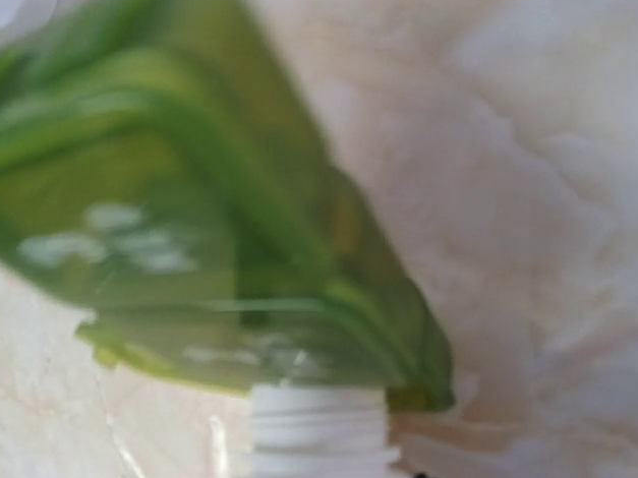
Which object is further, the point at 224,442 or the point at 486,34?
the point at 224,442

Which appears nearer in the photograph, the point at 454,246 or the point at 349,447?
the point at 349,447

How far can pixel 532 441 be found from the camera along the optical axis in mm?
97

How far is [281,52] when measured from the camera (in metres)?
0.118

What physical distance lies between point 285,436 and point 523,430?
0.050 metres

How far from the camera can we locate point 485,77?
9.9 cm

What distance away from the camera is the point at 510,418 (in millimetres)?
99

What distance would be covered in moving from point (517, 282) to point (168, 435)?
0.337ft

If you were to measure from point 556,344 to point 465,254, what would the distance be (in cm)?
2.5

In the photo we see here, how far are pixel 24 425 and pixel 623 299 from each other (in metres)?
0.194

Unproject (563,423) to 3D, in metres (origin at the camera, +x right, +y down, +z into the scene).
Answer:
(0.049, 0.037, 0.094)

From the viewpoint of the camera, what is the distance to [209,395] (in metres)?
0.132

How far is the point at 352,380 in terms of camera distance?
3.36 inches

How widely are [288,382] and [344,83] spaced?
2.56 inches

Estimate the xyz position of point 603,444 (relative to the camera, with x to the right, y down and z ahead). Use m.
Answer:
(0.056, 0.041, 0.091)

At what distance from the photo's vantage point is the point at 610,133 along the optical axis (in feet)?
0.293

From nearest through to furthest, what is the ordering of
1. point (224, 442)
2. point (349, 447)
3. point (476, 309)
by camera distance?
point (349, 447) < point (476, 309) < point (224, 442)

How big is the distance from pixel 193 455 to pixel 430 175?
9.7 centimetres

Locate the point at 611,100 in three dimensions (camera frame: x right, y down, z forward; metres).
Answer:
(0.055, -0.026, 0.089)

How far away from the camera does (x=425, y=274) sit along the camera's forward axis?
0.106 metres

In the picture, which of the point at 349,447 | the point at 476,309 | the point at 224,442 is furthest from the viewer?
the point at 224,442

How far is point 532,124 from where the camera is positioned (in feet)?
0.313
